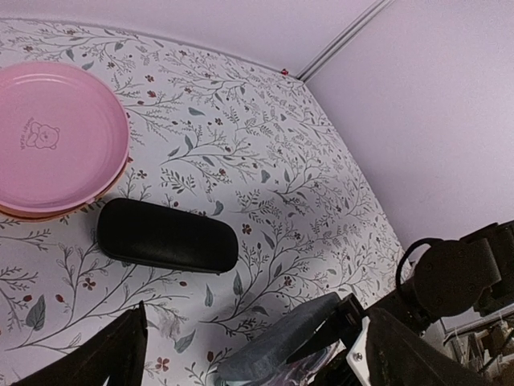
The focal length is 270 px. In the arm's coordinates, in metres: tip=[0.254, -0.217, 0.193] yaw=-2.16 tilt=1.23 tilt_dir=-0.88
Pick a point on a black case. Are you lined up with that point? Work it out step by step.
Black case: at (138, 232)
Going straight down, the gripper lands at: (130, 346)
Error right in the image ≈ -0.020 m (measured parallel to the ground, though from here the point appears right of the landing spot)
Error up in the image ≈ 0.103 m
Image right, in the arm's axes = (cos(yaw), sin(yaw)) = (cos(-2.16), sin(-2.16)) = (-0.556, -0.831)
Image up, in the arm's axes = (-sin(yaw), cos(yaw)) = (0.831, -0.556)
Move = error right × image right + error up × image up = -0.020 × (-0.556, -0.831) + 0.103 × (0.831, -0.556) = (0.097, -0.041) m
Target = tip + move = (0.254, -0.217) + (0.097, -0.041) = (0.351, -0.258) m
Length of the move = √(0.097² + (-0.041)²) = 0.105 m
Lined up (within 0.02 m)? 0.105 ≥ 0.02, so no
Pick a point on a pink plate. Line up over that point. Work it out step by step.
Pink plate: at (65, 136)
Going straight down, the gripper lands at: (130, 346)
Error right in the image ≈ -0.134 m
Error up in the image ≈ 0.184 m
Image right, in the arm's axes = (cos(yaw), sin(yaw)) = (cos(-2.16), sin(-2.16)) = (-0.556, -0.831)
Image up, in the arm's axes = (-sin(yaw), cos(yaw)) = (0.831, -0.556)
Move = error right × image right + error up × image up = -0.134 × (-0.556, -0.831) + 0.184 × (0.831, -0.556) = (0.227, 0.009) m
Target = tip + move = (0.254, -0.217) + (0.227, 0.009) = (0.481, -0.208) m
Length of the move = √(0.227² + 0.009²) = 0.227 m
Already lined up (within 0.02 m)? 0.227 ≥ 0.02, so no
